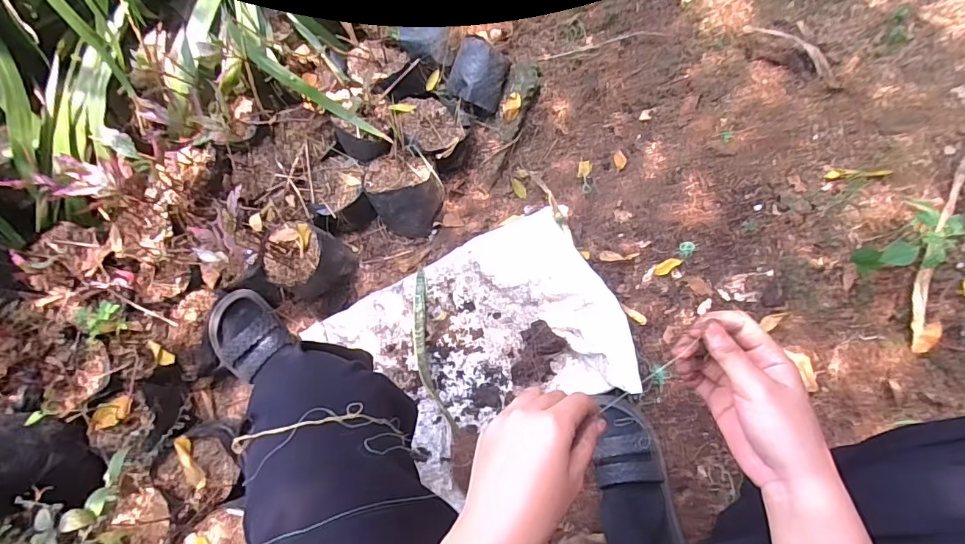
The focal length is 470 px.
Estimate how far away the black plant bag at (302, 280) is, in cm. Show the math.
Edge pixels: (264, 243), (349, 298)
Physical size: about 16.7 cm
Size in the image = sqrt((349 - 264)^2 + (298 - 243)^2) = 101 px
Distance = focal length * physical size / size in the image = 470 * 16.7 / 101 = 77.7 cm
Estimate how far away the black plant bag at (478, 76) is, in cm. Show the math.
Edge pixels: (491, 44), (468, 104)
Physical size: about 10.9 cm
Size in the image = sqrt((491 - 468)^2 + (104 - 44)^2) = 64 px
Distance = focal length * physical size / size in the image = 470 * 10.9 / 64 = 80.0 cm
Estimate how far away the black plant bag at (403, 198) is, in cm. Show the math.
Edge pixels: (405, 152), (405, 237)
Physical size: about 14.6 cm
Size in the image = 237 - 152 = 85 px
Distance = focal length * physical size / size in the image = 470 * 14.6 / 85 = 80.7 cm
